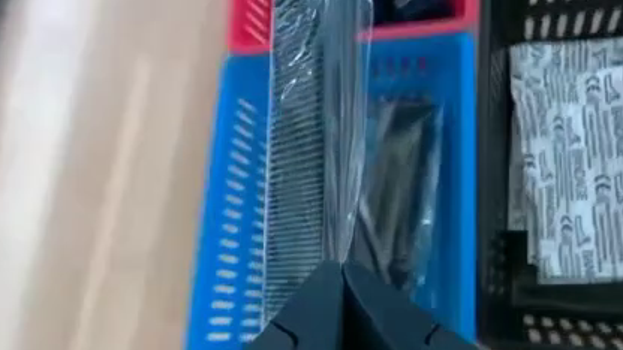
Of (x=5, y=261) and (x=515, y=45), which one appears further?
(x=5, y=261)

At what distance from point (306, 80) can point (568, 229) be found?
0.145 meters

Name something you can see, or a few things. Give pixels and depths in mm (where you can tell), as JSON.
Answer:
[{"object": "clear crinkly packet", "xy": [318, 90]}, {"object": "blue basket", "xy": [243, 225], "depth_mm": 234}]

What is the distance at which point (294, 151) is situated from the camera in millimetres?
121

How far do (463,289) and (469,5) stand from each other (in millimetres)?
116

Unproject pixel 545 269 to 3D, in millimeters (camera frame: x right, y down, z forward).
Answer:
(98, 40, 205)

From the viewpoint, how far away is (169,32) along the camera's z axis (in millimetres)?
324

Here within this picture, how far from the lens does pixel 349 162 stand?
0.120 meters

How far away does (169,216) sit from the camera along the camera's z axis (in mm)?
292

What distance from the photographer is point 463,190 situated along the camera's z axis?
0.189 metres

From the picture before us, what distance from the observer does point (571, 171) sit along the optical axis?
213mm

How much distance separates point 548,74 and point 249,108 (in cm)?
14.1

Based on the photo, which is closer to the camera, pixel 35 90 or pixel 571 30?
pixel 571 30

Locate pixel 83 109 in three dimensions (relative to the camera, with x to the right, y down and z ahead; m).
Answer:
(-0.159, -0.045, 0.333)

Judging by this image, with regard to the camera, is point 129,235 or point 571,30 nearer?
point 571,30

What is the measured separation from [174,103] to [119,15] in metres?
0.089

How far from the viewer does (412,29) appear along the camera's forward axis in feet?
0.691

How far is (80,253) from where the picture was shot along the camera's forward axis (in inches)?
12.09
